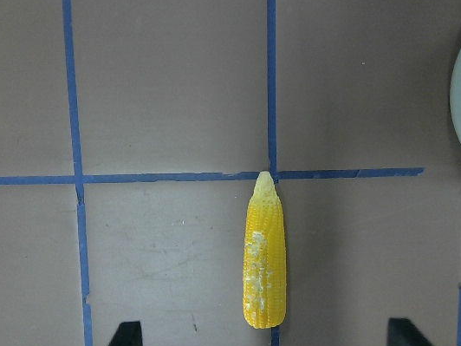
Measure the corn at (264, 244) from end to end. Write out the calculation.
True size ~ 18.7 cm
Endpoints: (264, 172), (264, 328)
Size in pixels = 328 - 172 = 156 px
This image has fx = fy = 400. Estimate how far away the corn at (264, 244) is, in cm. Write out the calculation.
Depth = focal length * true size / size in pixels = 400 * 18.7 / 156 = 47.9 cm
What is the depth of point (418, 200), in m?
0.493
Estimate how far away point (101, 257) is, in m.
0.501
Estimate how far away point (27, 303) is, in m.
0.509
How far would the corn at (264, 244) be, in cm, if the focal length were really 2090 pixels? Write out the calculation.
Depth = focal length * true size / size in pixels = 2090 * 18.7 / 156 = 250.5 cm
